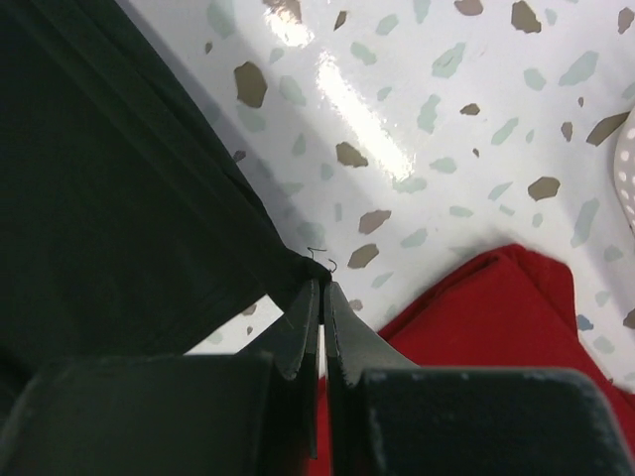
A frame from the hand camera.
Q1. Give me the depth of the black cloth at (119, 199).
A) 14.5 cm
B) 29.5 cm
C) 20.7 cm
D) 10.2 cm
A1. C

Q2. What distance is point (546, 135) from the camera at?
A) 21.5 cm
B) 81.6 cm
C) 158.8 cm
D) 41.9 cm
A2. A

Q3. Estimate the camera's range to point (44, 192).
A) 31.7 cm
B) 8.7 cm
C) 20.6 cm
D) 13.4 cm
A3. C

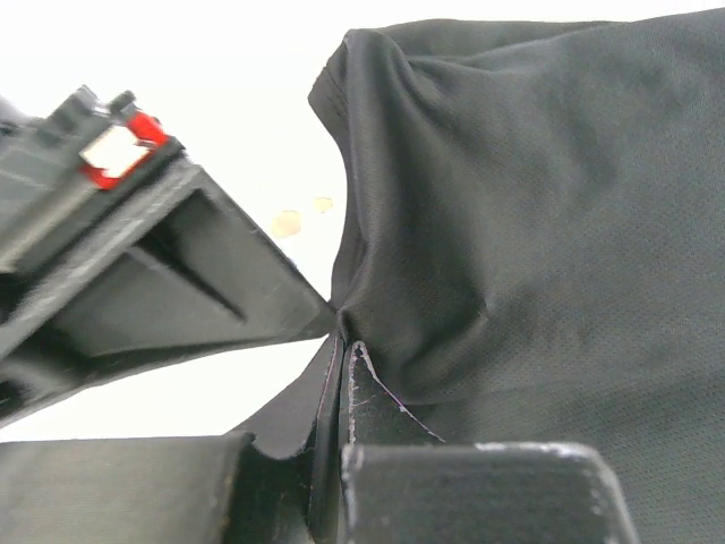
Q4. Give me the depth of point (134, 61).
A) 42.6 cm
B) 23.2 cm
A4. B

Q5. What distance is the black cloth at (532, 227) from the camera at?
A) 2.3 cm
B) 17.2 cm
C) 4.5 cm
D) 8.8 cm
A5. B

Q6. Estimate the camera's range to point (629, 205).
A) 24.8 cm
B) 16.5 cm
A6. B

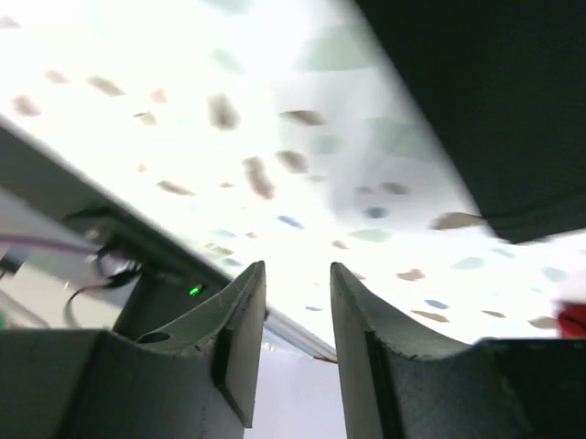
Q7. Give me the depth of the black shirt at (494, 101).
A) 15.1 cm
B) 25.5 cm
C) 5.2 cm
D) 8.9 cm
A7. D

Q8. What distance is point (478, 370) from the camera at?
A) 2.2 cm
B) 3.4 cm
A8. B

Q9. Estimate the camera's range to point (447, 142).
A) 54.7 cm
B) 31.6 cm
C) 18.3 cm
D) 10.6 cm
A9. D

